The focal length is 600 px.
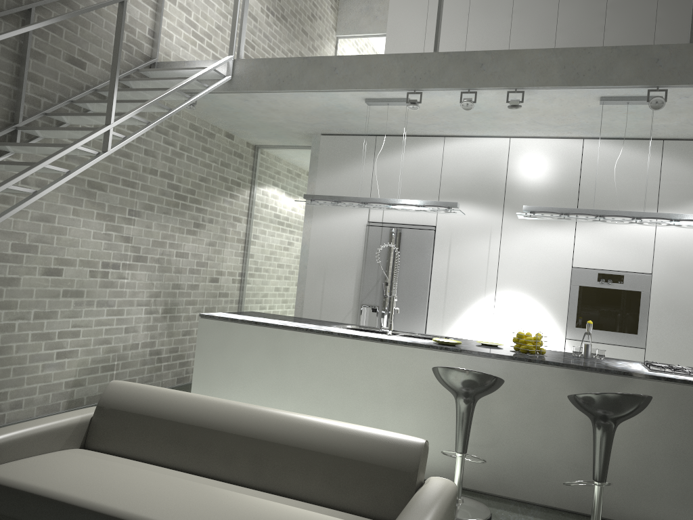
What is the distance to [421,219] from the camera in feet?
20.9

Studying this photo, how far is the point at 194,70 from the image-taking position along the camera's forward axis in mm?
5365

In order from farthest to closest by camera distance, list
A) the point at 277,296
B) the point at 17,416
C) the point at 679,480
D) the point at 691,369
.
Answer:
the point at 277,296 > the point at 17,416 > the point at 691,369 > the point at 679,480

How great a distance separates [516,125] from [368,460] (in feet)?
13.1

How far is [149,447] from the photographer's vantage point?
3.06 metres

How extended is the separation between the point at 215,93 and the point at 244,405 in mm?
3561

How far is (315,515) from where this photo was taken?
2.52 m

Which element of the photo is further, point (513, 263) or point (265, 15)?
point (265, 15)

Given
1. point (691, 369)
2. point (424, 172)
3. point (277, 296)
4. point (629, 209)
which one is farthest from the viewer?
point (277, 296)

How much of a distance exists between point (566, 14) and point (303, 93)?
15.2 feet

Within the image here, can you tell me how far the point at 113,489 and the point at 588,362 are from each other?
319cm

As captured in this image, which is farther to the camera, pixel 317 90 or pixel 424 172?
pixel 424 172

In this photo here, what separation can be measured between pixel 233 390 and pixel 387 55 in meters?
3.05

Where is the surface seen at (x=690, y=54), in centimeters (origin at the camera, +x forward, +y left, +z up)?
(425, -244, 145)

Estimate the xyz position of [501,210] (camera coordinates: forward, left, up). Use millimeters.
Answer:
(6099, -1578, 499)

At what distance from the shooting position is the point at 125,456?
309 cm

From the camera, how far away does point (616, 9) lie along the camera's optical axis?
7.83 meters

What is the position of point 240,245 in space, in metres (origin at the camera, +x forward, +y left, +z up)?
(7.73, 1.36, 0.19)

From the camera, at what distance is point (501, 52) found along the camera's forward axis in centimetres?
470

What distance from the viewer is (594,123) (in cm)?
539

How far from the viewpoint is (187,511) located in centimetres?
239

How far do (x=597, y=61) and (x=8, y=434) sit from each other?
4446 mm
